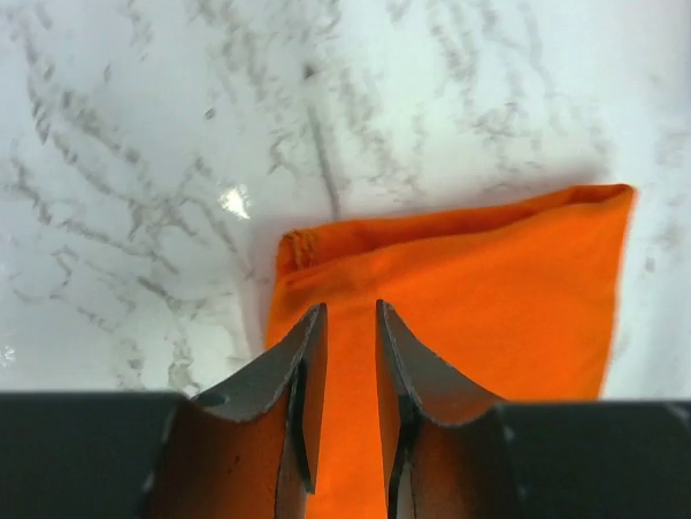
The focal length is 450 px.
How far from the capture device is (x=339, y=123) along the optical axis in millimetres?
165

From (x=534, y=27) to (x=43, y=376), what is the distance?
0.234m

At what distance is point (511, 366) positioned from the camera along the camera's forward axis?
22.9 centimetres

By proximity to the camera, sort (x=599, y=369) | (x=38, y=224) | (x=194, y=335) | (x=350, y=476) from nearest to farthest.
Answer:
(x=38, y=224) < (x=194, y=335) < (x=350, y=476) < (x=599, y=369)

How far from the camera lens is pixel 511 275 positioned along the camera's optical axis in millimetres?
210

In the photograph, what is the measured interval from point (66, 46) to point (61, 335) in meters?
0.083

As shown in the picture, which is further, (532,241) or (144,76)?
(532,241)

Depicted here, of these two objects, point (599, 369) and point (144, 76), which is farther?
point (599, 369)

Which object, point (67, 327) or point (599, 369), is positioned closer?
point (67, 327)

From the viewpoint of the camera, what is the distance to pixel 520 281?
0.214m

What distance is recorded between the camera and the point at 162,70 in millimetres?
132

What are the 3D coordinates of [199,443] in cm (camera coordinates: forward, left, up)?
(4.3, 1.4, -1.8)

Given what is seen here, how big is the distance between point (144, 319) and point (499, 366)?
0.166m

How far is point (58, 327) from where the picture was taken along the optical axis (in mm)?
138

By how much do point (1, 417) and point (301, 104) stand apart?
13.9 centimetres

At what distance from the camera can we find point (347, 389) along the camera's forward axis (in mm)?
191

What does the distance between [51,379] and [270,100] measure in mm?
113

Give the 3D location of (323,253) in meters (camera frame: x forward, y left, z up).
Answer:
(0.171, 0.008, 0.002)

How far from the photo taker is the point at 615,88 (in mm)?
238

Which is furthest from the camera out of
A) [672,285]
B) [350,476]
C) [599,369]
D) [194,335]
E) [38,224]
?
[672,285]

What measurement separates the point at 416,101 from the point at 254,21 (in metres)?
0.069

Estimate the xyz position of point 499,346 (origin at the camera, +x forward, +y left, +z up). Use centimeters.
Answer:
(22.1, -7.6, -4.3)

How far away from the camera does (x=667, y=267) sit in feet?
1.075
